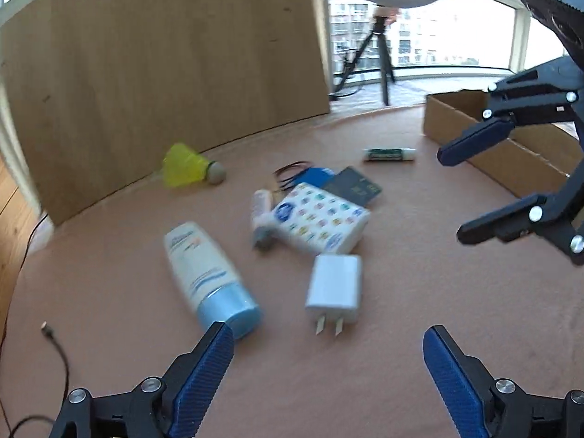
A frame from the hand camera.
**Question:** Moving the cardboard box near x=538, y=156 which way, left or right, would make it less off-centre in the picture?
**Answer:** left

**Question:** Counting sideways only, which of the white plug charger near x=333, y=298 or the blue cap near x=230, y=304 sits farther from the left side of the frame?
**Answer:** the white plug charger

